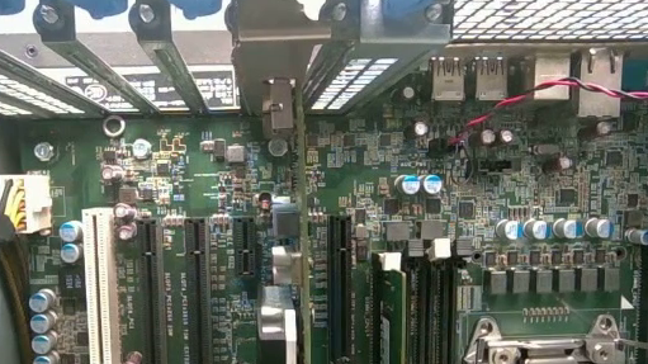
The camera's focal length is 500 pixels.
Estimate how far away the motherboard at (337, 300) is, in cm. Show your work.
True size: about 27.3 cm
Edge pixels: (34, 333), (642, 267)
Size in pixels = sqrt((642 - 34)^2 + (333 - 267)^2) = 612 px
Distance from the camera = focal length * true size / size in pixels = 500 * 27.3 / 612 = 22.3 cm
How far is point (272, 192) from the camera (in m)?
0.218
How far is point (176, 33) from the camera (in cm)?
10.9
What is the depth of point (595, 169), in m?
0.221
